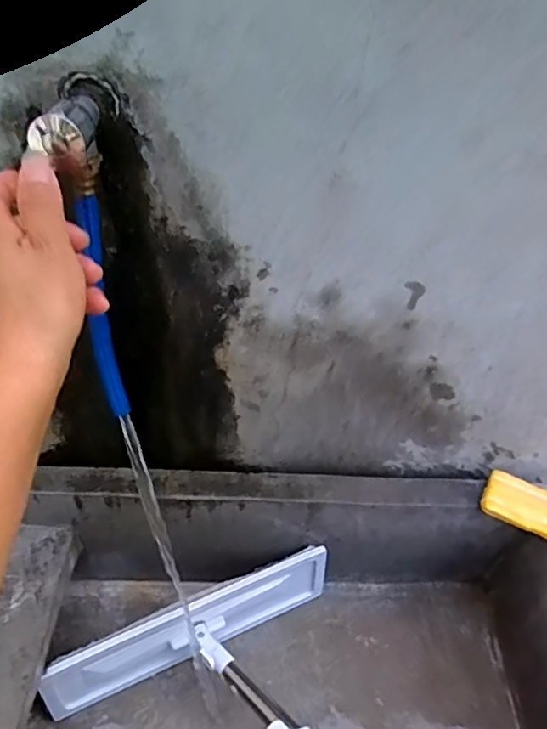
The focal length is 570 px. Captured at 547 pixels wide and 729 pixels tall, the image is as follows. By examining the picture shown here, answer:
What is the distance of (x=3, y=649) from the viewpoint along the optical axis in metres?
0.548

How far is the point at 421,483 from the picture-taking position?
0.658 m

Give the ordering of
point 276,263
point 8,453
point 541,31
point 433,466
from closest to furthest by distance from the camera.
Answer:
point 8,453
point 541,31
point 276,263
point 433,466

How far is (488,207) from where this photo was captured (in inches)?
18.07

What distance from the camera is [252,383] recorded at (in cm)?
58.0

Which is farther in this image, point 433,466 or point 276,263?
point 433,466

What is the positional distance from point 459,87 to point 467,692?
659mm

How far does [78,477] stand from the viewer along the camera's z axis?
626 millimetres

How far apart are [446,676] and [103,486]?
1.539 feet

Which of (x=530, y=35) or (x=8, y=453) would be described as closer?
(x=8, y=453)

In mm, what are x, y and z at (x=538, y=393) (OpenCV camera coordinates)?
(280, 31, 602)

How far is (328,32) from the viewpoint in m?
0.362

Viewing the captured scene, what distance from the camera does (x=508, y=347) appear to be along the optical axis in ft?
1.829

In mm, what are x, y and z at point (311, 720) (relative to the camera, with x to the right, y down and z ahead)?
(43, 406, 651)

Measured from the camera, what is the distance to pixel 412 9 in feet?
1.163

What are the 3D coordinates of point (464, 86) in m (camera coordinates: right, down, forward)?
(0.130, -0.189, 0.388)

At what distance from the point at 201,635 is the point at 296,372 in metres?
0.328

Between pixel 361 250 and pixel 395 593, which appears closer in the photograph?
pixel 361 250

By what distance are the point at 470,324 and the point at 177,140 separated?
1.019 feet

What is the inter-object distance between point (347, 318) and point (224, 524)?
29.4cm

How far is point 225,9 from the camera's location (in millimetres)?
356

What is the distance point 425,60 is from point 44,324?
29.5cm

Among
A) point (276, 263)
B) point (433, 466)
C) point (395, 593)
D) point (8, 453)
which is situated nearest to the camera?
point (8, 453)
